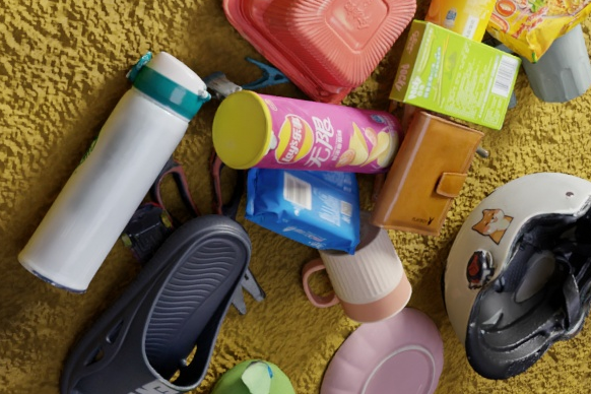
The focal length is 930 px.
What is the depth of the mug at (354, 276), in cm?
106.4
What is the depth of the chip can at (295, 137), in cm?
91.9
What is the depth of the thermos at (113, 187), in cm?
84.3
